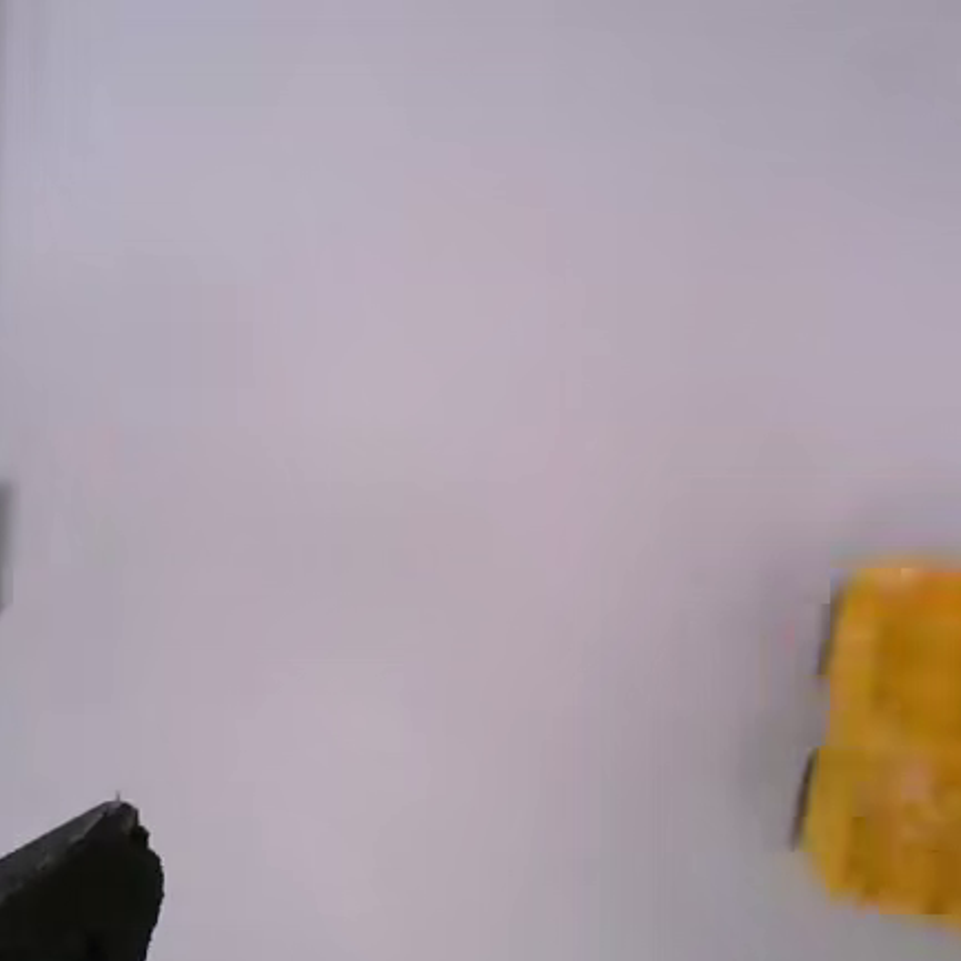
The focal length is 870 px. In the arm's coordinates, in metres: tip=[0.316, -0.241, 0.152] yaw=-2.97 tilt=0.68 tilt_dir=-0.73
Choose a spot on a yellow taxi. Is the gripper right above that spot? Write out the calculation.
Yellow taxi: pixel (937, 733)
Spot straight below the gripper: (828, 700)
Gap right in the image: about 0.027 m
Gap up in the image: about -0.008 m
Image right, in the arm's axes = (cos(yaw), sin(yaw)) = (cos(-2.97), sin(-2.97)) = (-0.985, -0.171)
Image up, in the arm's axes = (-sin(yaw), cos(yaw)) = (0.171, -0.985)
Move = gap right * image right + gap up * image up = 0.027 * (-0.985, -0.171) + (-0.008) * (0.171, -0.985) = (-0.028, 0.003) m
New position = tip + move = (0.316, -0.241) + (-0.028, 0.003) = (0.288, -0.238) m
Distance to move = sqrt((-0.028)^2 + 0.003^2) = 0.028 m
Lined up (within 0.02 m)? 0.028 >= 0.02, so no
